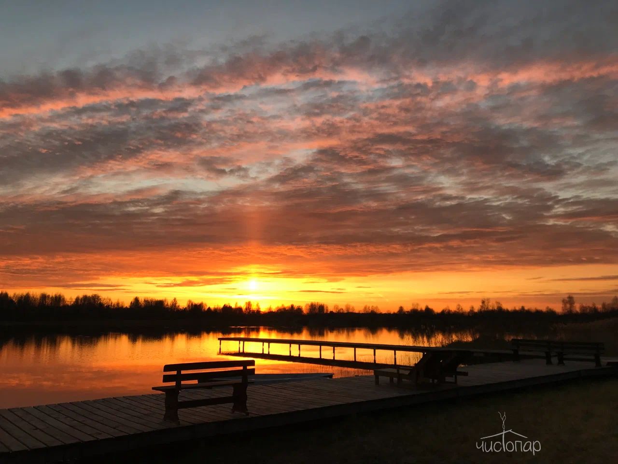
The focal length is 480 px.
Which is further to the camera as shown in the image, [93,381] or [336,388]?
[93,381]

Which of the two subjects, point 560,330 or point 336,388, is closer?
point 336,388

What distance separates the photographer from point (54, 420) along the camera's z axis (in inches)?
286

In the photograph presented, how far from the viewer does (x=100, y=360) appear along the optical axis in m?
30.2

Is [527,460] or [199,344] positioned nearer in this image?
[527,460]

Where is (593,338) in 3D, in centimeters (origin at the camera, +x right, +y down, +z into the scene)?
(1658, 620, 2802)

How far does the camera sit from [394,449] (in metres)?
7.11

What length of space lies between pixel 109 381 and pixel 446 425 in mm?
17836

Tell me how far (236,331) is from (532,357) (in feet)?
206

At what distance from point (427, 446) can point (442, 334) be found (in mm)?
40387

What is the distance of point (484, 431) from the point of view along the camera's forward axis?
8.12 m

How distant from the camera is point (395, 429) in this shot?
8273 millimetres

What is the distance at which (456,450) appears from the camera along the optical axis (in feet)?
23.1

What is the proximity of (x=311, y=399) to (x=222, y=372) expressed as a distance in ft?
6.72

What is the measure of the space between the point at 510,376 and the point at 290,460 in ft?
28.1

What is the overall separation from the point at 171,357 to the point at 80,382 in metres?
10.4

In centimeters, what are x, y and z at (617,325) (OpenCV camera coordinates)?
(2474, 748, 3853)

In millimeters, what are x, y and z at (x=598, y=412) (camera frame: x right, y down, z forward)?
(5732, 3555, 9508)

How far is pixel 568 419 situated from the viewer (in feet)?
29.2

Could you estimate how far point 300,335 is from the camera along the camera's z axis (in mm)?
57656

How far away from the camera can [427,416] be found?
30.7 feet

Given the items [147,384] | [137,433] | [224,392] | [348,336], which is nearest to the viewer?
[137,433]

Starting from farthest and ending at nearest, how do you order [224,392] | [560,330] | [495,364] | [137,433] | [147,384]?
[560,330], [147,384], [495,364], [224,392], [137,433]
